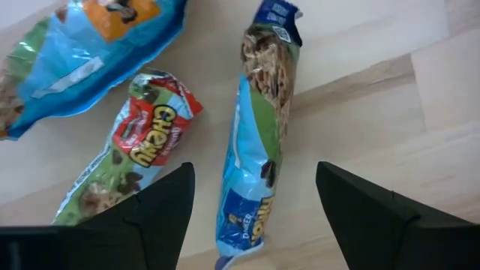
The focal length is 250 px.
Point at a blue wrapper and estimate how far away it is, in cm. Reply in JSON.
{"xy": [272, 40], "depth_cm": 9.4}
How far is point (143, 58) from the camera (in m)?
0.11
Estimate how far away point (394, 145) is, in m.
0.12
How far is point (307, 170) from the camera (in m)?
0.13
